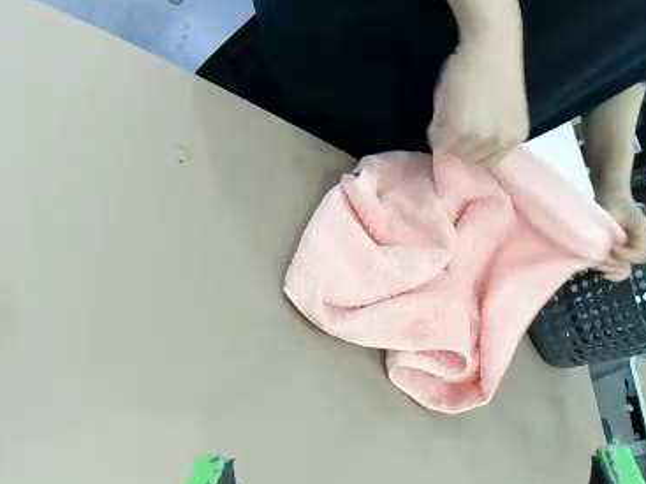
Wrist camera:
Question: Say the depth of the spot at pixel (146,192).
[1] 0.517 m [2] 0.129 m [3] 0.259 m
Answer: [1] 0.517 m

Question: Say the depth of the spot at pixel (280,101).
[1] 1.580 m [2] 0.407 m [3] 0.802 m
Answer: [3] 0.802 m

Question: Say the depth of the spot at pixel (328,365).
[1] 0.603 m [2] 1.323 m
Answer: [1] 0.603 m

Question: Say the depth of the spot at pixel (337,433).
[1] 1.381 m [2] 0.574 m [3] 0.370 m [4] 0.890 m
Answer: [2] 0.574 m

Question: Say the depth of the spot at pixel (176,208).
[1] 0.535 m [2] 0.925 m
Answer: [1] 0.535 m

Question: Say the depth of the spot at pixel (328,166).
[1] 1.370 m [2] 0.735 m
Answer: [2] 0.735 m

